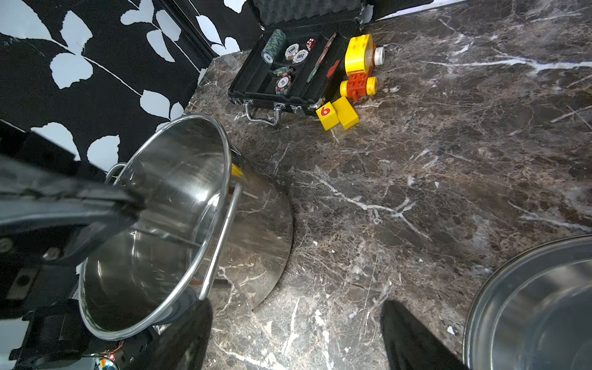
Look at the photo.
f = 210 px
**How far to go forward till I'm level with the big round steel pot at pixel (212, 228), in mm? Roughly is fine. Number only.**
89

**What lateral offset do the fingertips have to make up to be aligned with the big round steel pot at pixel (212, 228), in mm? Roughly is fine. Number only. Positive means right.**
-73

